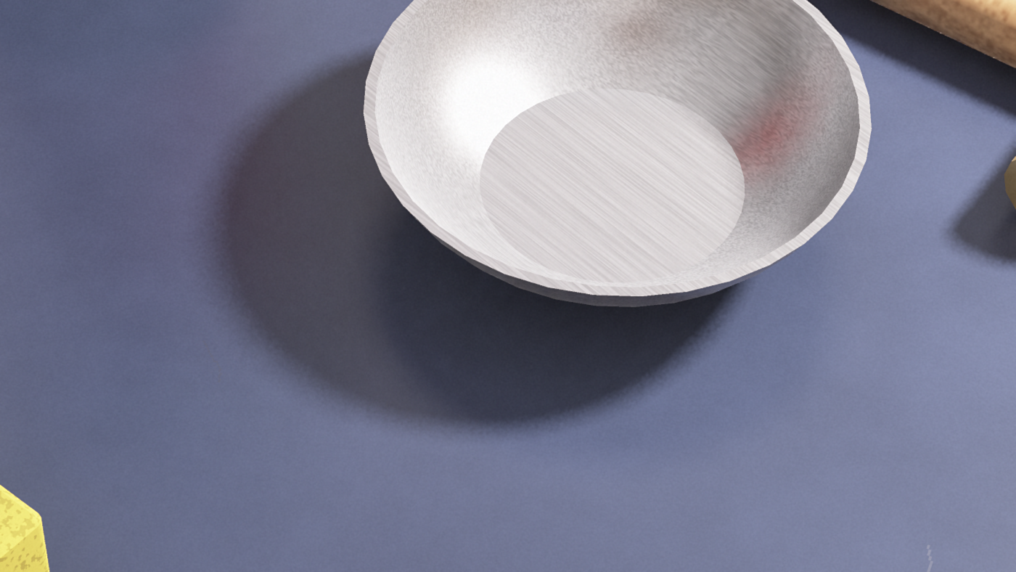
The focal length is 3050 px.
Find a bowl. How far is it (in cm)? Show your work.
Position in the image: (618, 138)
Opposite edges: (373, 153), (866, 153)
Apparent span = 866 - 373 = 493 px
Physical span ≈ 12.9 cm
Depth = focal length × physical span / apparent span = 3050 × 12.9 / 493 = 79.8 cm
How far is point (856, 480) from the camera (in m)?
0.768
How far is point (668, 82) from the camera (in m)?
0.851
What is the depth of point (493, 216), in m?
0.820
